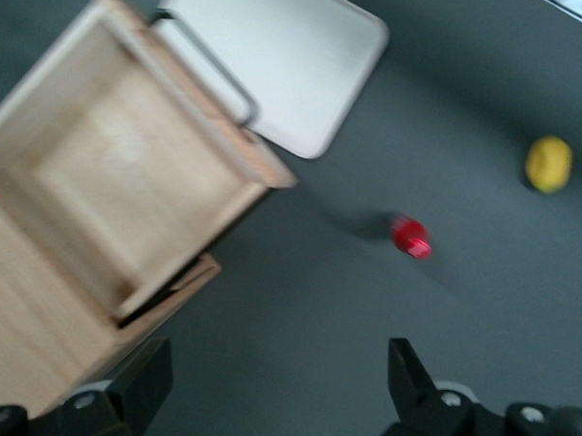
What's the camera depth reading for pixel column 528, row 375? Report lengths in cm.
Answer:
approx. 67.5 centimeters
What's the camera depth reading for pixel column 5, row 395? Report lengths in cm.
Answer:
approx. 42.9 centimeters
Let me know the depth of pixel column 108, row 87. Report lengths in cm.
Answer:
approx. 43.7 centimeters
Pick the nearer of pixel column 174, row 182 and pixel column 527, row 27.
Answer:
pixel column 174, row 182
